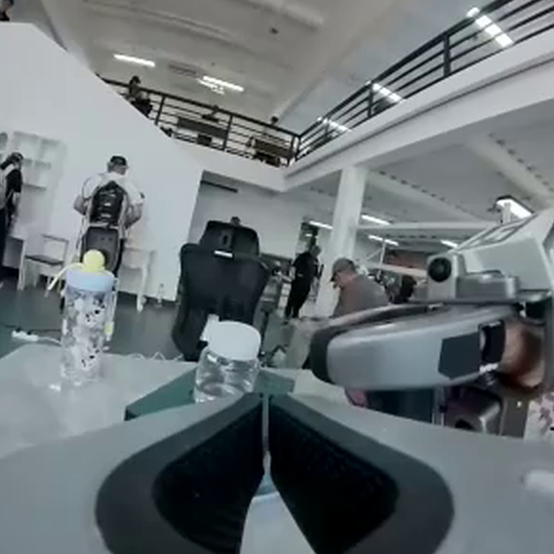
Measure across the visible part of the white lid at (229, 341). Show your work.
Actual size: about 6.2 cm
Opposite edges: (208, 341), (259, 341)
Size in pixels = 259 - 208 = 51 px
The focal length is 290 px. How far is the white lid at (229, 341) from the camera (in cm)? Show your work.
Distance = focal length * actual size / size in pixels = 290 * 6.2 / 51 = 35.3 cm
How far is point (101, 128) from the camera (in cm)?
343.2
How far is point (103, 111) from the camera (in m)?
3.421
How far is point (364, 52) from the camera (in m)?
4.105
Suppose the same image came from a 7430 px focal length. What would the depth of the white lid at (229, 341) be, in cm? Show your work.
Distance = focal length * actual size / size in pixels = 7430 * 6.2 / 51 = 903.3 cm
